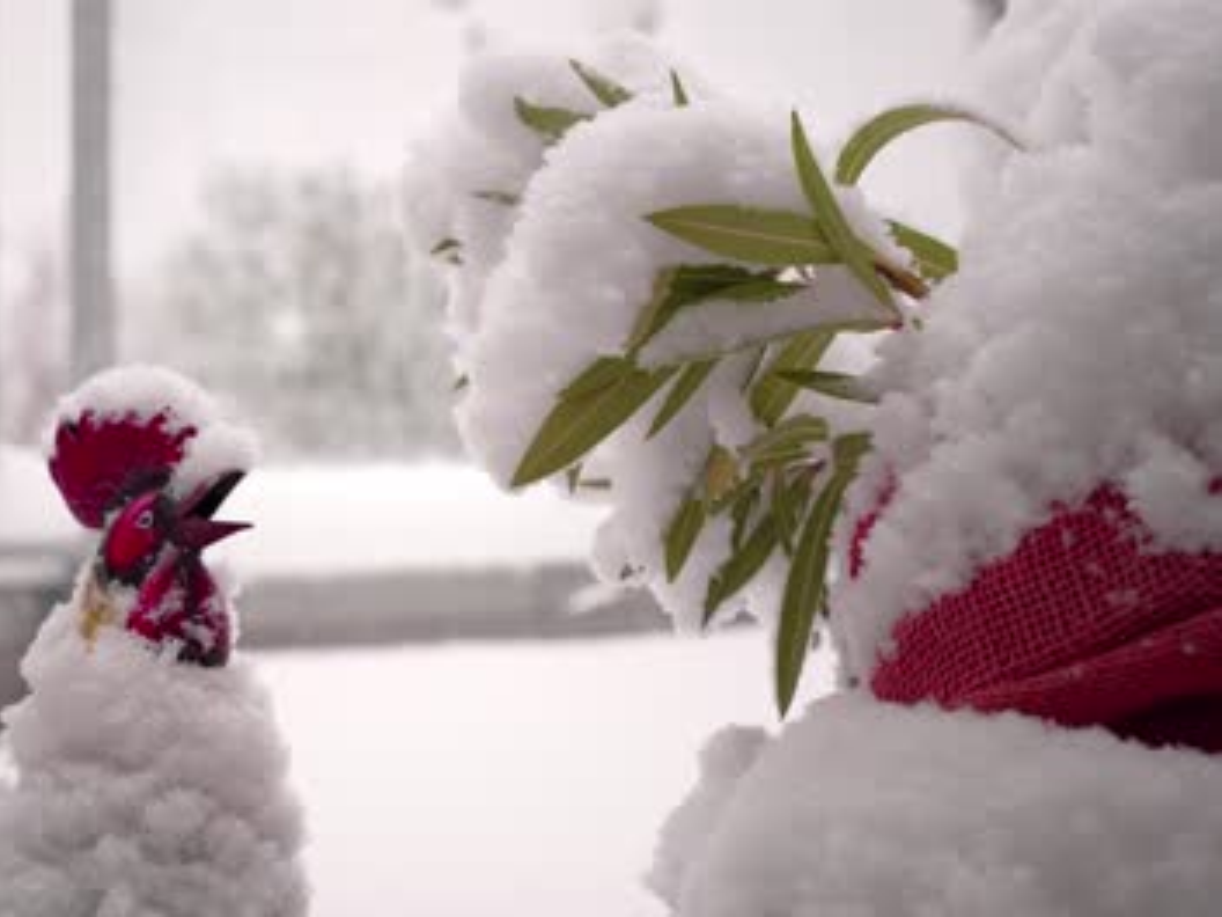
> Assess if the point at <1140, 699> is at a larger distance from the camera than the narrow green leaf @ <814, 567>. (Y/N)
N
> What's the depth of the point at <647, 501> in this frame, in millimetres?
705
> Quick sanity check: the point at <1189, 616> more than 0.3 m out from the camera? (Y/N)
Y
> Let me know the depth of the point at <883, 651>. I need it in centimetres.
65.9
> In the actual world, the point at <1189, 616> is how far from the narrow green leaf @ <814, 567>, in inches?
5.6
